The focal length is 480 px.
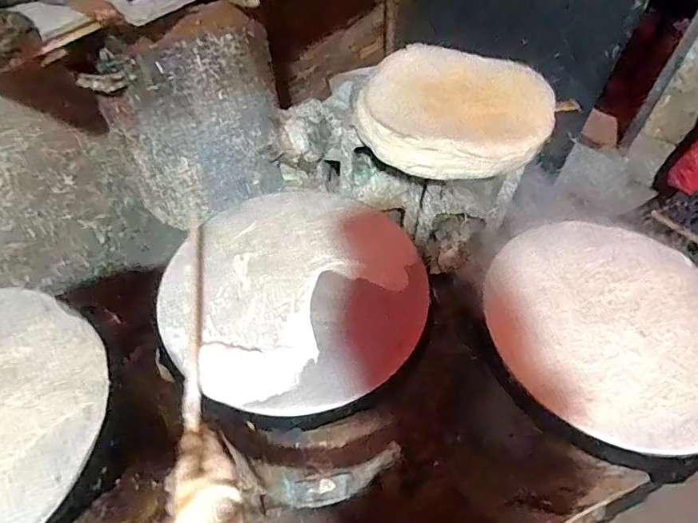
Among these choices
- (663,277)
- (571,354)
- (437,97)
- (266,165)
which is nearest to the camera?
(571,354)

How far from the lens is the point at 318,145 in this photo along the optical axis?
3.638 ft

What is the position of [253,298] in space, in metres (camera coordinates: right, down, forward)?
(-0.132, 0.052, 0.673)

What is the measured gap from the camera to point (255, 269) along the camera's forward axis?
70.3cm

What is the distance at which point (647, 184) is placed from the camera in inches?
70.63

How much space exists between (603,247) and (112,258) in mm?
1255

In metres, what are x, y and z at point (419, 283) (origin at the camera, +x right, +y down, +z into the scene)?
(0.101, 0.032, 0.691)

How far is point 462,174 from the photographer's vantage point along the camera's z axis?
904mm

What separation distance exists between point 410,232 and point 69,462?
0.868m

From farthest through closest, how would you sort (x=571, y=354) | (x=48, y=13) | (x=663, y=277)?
(x=48, y=13), (x=663, y=277), (x=571, y=354)

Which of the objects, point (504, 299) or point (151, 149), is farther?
point (151, 149)

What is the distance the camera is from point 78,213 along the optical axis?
1246 mm

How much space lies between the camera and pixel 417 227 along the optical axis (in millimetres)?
1190

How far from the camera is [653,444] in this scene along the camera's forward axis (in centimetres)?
56.9

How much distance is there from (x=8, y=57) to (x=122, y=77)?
0.210 meters

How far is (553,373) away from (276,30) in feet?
5.340

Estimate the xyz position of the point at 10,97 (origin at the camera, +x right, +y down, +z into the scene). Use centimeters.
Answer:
(-68.1, -33.0, 99.2)

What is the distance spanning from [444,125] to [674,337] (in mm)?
537

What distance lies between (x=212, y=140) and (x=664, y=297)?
0.856 metres

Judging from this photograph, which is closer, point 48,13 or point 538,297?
point 538,297

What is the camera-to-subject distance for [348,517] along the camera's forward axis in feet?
4.076

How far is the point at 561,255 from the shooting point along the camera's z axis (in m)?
0.750

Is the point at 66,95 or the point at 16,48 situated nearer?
the point at 16,48
